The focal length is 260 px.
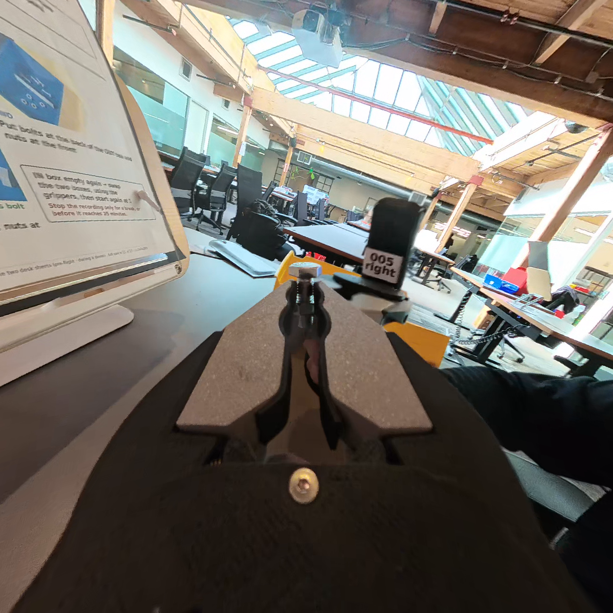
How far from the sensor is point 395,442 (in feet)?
0.200

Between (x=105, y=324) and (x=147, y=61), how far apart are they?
23.663 feet

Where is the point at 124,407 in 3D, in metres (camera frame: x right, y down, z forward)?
(-0.162, 0.090, 0.230)

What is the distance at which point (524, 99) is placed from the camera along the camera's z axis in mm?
3173

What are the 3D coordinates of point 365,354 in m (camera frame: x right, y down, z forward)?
(0.019, 0.016, 0.085)

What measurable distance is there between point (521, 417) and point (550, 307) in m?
3.547

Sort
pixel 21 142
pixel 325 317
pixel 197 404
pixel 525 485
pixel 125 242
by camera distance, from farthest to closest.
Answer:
pixel 525 485, pixel 125 242, pixel 21 142, pixel 325 317, pixel 197 404

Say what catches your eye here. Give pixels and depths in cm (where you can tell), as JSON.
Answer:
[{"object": "silver hex bolt", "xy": [304, 285], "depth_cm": 13.8}, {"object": "yellow bin", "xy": [418, 341]}, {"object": "nut", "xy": [306, 308], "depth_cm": 14.1}]

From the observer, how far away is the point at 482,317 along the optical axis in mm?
3713

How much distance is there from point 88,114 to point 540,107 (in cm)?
489.9

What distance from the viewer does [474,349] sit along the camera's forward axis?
2.968 m

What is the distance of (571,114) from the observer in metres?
3.132

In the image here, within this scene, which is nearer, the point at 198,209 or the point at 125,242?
the point at 125,242

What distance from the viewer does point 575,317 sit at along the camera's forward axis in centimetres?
376.4

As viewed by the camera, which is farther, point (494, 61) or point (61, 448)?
point (494, 61)

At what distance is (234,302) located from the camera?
0.481 meters

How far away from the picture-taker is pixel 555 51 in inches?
113.48

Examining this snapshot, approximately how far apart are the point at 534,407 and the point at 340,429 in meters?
0.410
